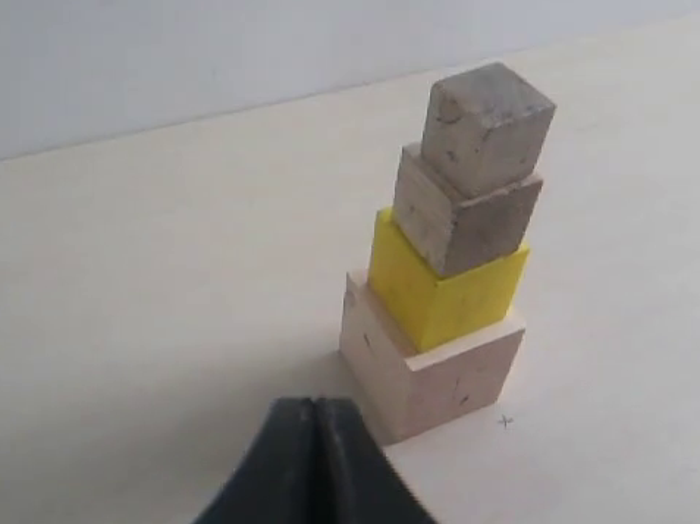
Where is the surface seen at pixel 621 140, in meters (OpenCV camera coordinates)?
(0.254, -0.114, 0.696)

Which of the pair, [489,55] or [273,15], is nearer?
[273,15]

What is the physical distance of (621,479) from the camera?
45.4cm

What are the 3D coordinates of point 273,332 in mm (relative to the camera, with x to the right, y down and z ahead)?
(-54, 50, 509)

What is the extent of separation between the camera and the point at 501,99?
1.043 feet

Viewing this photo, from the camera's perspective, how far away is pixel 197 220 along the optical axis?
58.0 centimetres

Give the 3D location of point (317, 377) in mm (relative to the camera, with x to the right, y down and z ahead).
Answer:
(-22, 78, 485)

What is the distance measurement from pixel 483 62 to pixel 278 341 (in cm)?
42.6

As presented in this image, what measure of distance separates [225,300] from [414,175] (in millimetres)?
223

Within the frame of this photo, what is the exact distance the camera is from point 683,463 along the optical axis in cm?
46.6

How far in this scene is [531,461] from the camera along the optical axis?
457 mm

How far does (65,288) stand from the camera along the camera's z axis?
52.1 centimetres

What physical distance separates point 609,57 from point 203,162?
1.503 ft

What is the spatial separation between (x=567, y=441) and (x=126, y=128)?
0.45 metres

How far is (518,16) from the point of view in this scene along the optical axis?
29.83 inches

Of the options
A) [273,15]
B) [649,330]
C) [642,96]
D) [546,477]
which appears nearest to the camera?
[546,477]

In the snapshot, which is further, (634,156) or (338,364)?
(634,156)

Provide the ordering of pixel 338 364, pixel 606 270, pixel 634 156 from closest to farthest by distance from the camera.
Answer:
pixel 338 364 < pixel 606 270 < pixel 634 156

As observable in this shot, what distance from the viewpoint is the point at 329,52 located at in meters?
0.68

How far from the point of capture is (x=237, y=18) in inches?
24.25

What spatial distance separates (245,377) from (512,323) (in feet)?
0.58

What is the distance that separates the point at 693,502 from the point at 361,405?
0.20 m
